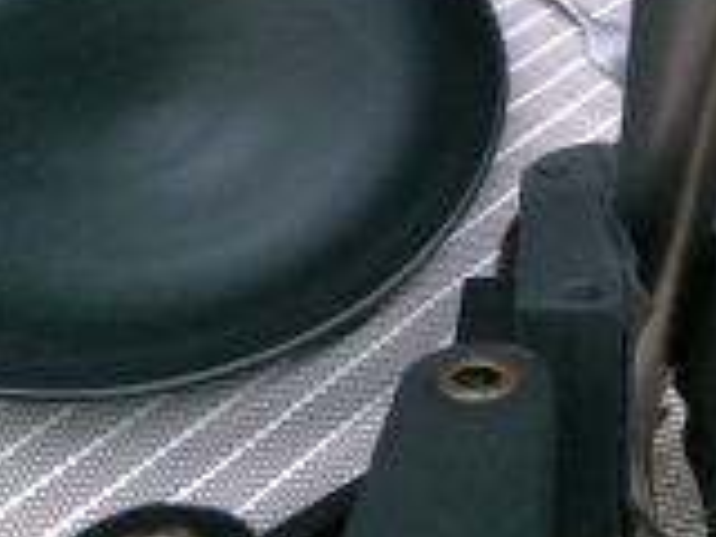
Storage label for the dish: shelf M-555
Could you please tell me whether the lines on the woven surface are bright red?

The lines on the woven surface are actually white or pale, not bright red.

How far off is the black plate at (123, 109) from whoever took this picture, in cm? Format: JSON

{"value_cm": 31.5}

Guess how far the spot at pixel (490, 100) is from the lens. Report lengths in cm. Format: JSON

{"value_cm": 28.4}

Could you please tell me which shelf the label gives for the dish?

The label gives shelf M-555 for the dish.

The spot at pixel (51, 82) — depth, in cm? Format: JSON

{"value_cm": 32.1}

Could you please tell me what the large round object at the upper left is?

It is a dark, shallow round dish that looks like a plate or pan.

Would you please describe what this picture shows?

A large dark plate or shallow dish sits on a grey woven surface with pale stripes, with dark gripper parts at the lower right and part of a silver metal utensil near the top right.

